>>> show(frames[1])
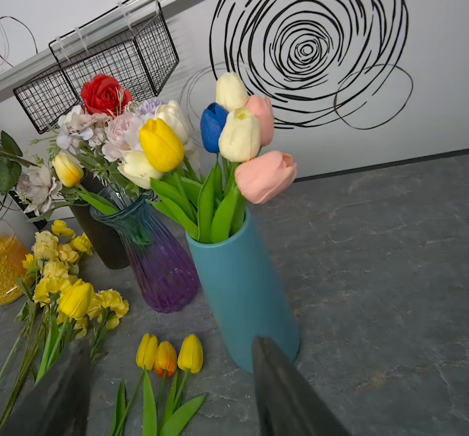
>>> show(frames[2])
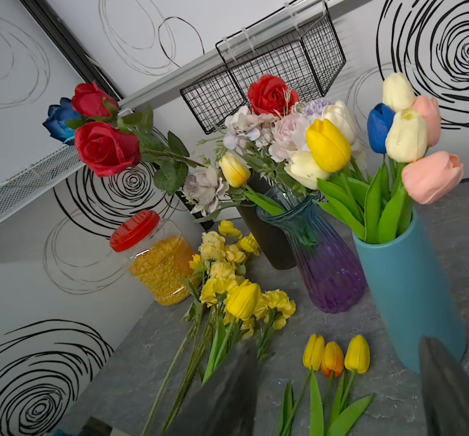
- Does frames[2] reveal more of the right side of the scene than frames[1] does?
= no
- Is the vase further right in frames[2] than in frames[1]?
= yes
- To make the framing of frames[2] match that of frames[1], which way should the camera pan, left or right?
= right
